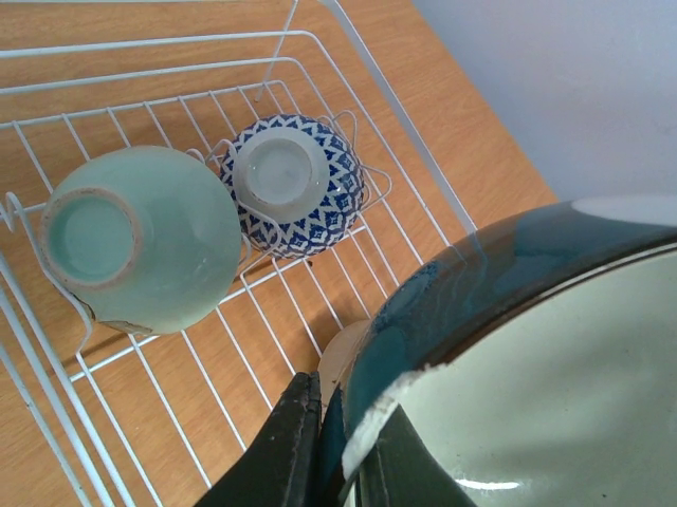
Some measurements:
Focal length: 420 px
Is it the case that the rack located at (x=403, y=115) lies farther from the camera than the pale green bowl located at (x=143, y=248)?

Yes.

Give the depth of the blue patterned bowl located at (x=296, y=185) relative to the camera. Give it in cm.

Roughly 28.3 cm.

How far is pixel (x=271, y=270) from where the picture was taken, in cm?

Roughly 36.0 cm.

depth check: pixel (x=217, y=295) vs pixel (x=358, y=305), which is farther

Pixel (x=358, y=305).

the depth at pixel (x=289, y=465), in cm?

Roughly 5.6 cm.

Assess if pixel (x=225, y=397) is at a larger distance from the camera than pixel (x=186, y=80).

No.

